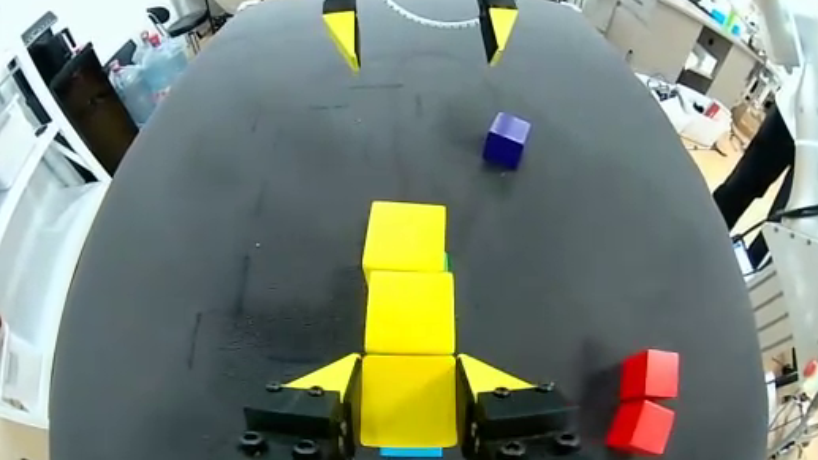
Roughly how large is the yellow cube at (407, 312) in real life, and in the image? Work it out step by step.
Physical size: about 3.0 cm
Endpoints: (368, 312), (453, 314)
Size in pixels = sqrt((453 - 368)^2 + (314 - 312)^2) = 85 px
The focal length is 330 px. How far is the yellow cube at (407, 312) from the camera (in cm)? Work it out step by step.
Depth = focal length * physical size / size in pixels = 330 * 3.0 / 85 = 11.6 cm
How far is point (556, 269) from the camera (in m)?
0.221
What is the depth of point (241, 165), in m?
0.268
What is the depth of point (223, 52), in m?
0.388
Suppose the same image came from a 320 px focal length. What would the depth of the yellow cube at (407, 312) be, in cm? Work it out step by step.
Depth = focal length * physical size / size in pixels = 320 * 3.0 / 85 = 11.3 cm
